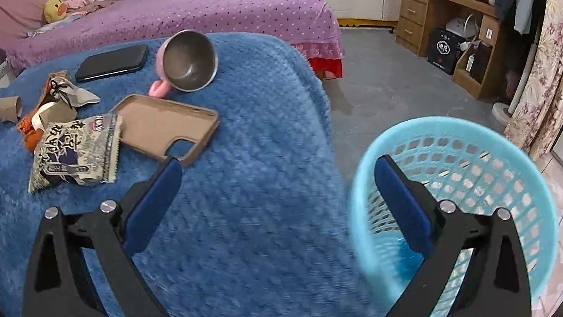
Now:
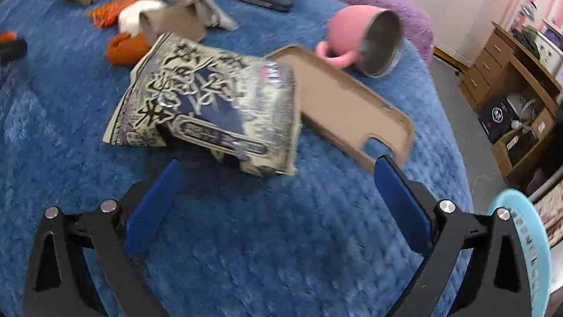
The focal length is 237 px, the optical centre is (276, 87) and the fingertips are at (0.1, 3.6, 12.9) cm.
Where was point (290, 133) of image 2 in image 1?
[109, 156]
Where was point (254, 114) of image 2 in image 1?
[84, 151]
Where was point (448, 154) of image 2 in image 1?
[269, 125]
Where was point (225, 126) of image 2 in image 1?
[69, 162]
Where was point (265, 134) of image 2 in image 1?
[88, 161]
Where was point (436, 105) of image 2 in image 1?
[271, 83]
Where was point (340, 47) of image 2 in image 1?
[162, 80]
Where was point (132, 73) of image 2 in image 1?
[35, 152]
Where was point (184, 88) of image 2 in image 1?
[53, 150]
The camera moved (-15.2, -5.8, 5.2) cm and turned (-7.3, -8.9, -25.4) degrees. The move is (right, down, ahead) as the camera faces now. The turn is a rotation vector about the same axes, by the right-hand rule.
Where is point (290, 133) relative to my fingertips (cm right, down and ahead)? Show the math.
Same point in image 1: (109, 156)
Lens distortion: too large to triangulate
Depth by eye ≈ 15.2 cm
Right of the camera = (x - centre x) · depth / focal length = (290 - 276) · 15.2 / 237 = 0.9 cm
Down from the camera = (y - centre y) · depth / focal length = (133 - 87) · 15.2 / 237 = 3.0 cm
From the fingertips = (right, down, depth) - fingertips = (0.9, 3.0, 15.2) - (0.1, 3.6, 12.9) = (0.8, -0.6, 2.3) cm
If I closed now, would that point be between the fingertips? no
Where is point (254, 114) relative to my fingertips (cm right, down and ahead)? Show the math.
Same point in image 1: (84, 151)
Lens distortion: too large to triangulate
Depth by eye ≈ 14.6 cm
Right of the camera = (x - centre x) · depth / focal length = (254 - 276) · 14.6 / 237 = -1.4 cm
Down from the camera = (y - centre y) · depth / focal length = (114 - 87) · 14.6 / 237 = 1.7 cm
From the fingertips = (right, down, depth) - fingertips = (-1.4, 1.7, 14.6) - (0.1, 3.6, 12.9) = (-1.5, -1.9, 1.7) cm
If I closed now, would that point be between the fingertips? no
